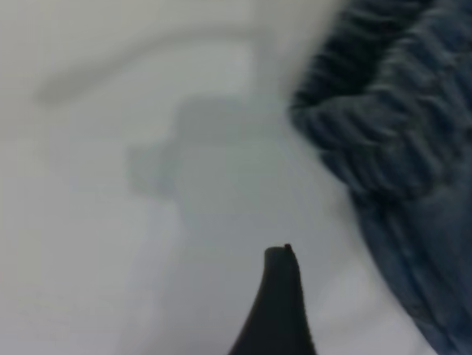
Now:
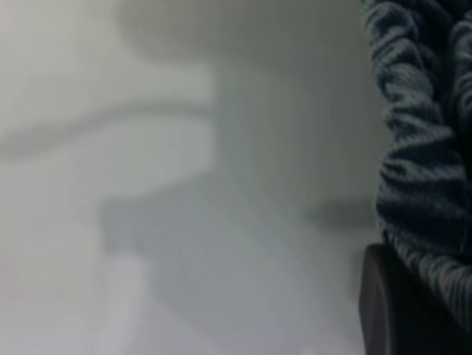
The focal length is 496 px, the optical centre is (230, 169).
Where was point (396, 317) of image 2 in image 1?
on the gripper
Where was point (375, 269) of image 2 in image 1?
on the gripper
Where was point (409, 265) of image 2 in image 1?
on the gripper
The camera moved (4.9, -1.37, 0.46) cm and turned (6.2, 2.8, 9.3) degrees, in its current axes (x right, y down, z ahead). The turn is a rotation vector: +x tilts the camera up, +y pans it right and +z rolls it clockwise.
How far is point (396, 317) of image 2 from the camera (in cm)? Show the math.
Match in image 1: it moves with the camera, so can't triangulate
Estimated depth ≈ 9.4 cm
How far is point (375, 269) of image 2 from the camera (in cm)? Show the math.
Match in image 1: it moves with the camera, so can't triangulate
Estimated depth ≈ 11.6 cm
